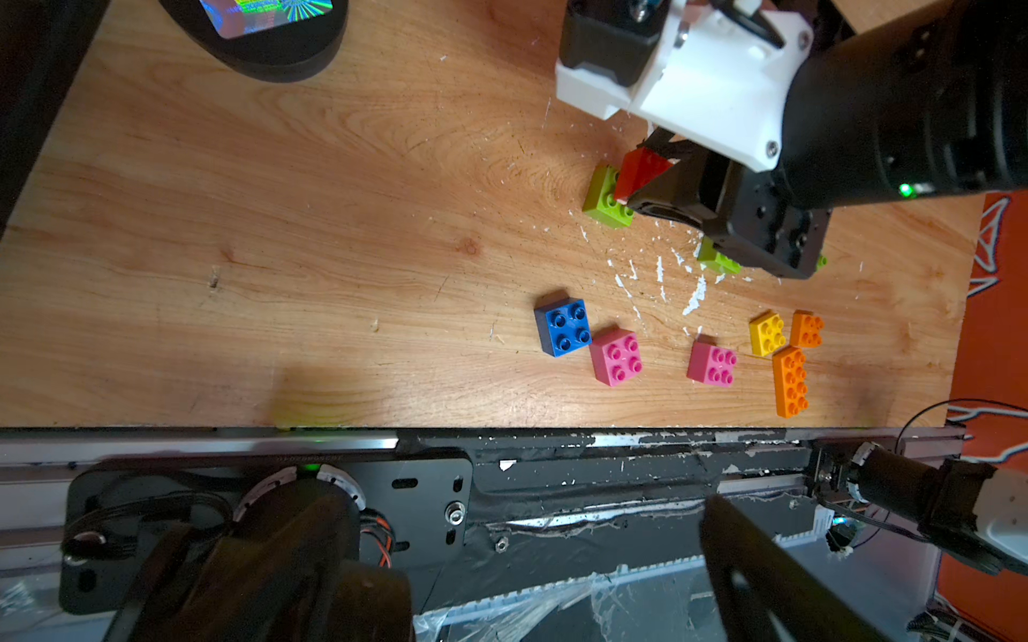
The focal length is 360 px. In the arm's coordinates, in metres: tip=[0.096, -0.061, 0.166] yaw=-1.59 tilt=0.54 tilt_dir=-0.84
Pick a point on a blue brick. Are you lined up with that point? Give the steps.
Blue brick: pixel (562, 319)
Where the gripper would land: (425, 369)
Offset right in the image ~ 0.091 m
Offset up in the image ~ 0.028 m
Image right, in the arm's axes = (cos(yaw), sin(yaw)) = (cos(-1.59), sin(-1.59)) = (-0.019, -1.000)
Image up, in the arm's axes = (-sin(yaw), cos(yaw)) = (1.000, -0.019)
Move = offset right * image right + offset up * image up = 0.091 * (-0.019, -1.000) + 0.028 * (1.000, -0.019) = (0.026, -0.092) m
Target = tip + move = (0.096, -0.061) + (0.026, -0.092) = (0.122, -0.153) m
Distance to move = sqrt(0.026**2 + (-0.092)**2) = 0.096 m
Lined up (within 0.02 m)? 0.096 >= 0.02, so no
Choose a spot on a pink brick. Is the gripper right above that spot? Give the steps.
Pink brick: pixel (615, 346)
Where the gripper would land: (425, 369)
Offset right in the image ~ 0.135 m
Offset up in the image ~ 0.007 m
Image right, in the arm's axes = (cos(yaw), sin(yaw)) = (cos(-1.59), sin(-1.59)) = (-0.019, -1.000)
Image up, in the arm's axes = (-sin(yaw), cos(yaw)) = (1.000, -0.019)
Move = offset right * image right + offset up * image up = 0.135 * (-0.019, -1.000) + 0.007 * (1.000, -0.019) = (0.004, -0.135) m
Target = tip + move = (0.096, -0.061) + (0.004, -0.135) = (0.100, -0.196) m
Distance to move = sqrt(0.004**2 + (-0.135)**2) = 0.135 m
Lined up (within 0.02 m)? 0.135 >= 0.02, so no
